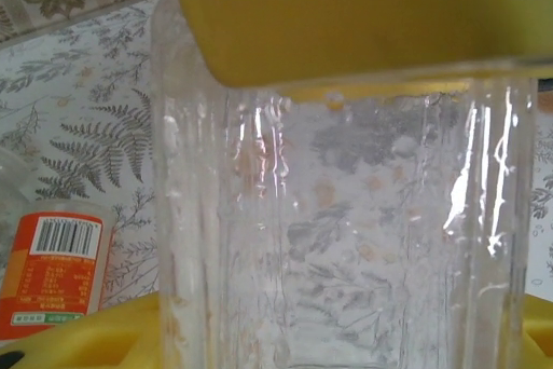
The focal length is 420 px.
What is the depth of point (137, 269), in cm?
32.1
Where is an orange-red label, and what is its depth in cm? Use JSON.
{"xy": [53, 260], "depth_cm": 25.7}
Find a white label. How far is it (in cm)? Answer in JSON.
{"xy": [60, 236], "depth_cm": 26.6}
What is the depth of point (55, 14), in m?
0.48
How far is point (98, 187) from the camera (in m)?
0.36
